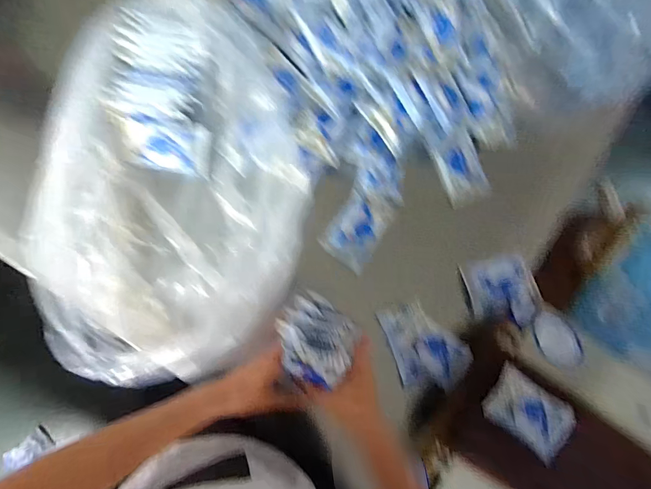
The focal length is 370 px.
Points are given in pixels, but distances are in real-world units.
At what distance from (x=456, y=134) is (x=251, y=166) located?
391 millimetres

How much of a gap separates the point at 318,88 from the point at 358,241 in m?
0.298

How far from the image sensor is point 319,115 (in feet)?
2.241

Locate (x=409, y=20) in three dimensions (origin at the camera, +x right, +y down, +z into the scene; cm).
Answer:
(16.3, -43.5, 71.7)

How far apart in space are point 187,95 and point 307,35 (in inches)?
10.37

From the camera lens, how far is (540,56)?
78.7 centimetres

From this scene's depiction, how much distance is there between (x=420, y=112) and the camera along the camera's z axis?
670mm

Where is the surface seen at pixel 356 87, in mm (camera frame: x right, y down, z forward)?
(58, -292, 688)

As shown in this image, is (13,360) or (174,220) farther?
(13,360)

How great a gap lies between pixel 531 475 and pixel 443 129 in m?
0.656

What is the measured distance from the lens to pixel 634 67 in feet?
2.303

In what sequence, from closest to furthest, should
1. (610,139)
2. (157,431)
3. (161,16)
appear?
(157,431) → (161,16) → (610,139)

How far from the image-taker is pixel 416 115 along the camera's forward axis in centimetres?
66.2

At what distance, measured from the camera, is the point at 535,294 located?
0.712 metres

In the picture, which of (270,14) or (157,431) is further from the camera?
(270,14)

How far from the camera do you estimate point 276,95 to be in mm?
662

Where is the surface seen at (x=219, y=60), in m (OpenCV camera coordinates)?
(-0.178, -0.307, 0.617)

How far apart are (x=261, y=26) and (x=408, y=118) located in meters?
0.325

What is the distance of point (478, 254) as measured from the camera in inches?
29.06

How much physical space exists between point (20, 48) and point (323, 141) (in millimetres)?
944

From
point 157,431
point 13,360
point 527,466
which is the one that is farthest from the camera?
point 13,360

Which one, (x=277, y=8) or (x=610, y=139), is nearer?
(x=277, y=8)

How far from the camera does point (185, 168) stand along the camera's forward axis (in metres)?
0.658
